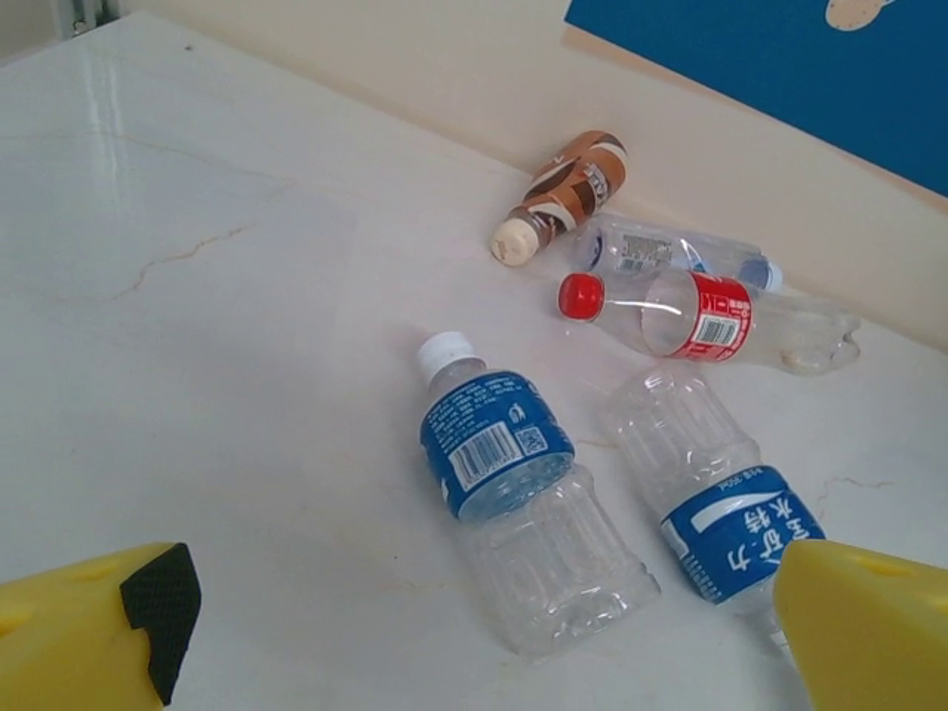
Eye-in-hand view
**Relative to my fingertips, how far to the side is the white cap at [514, 243]?**
1.0 inches right

**Compute the distance from the fingertips to the blue label at [729, 533].**
8.7 inches

**how far forward along the tool axis is the white cap at [514, 243] relative to the finger tips**
13.5 inches

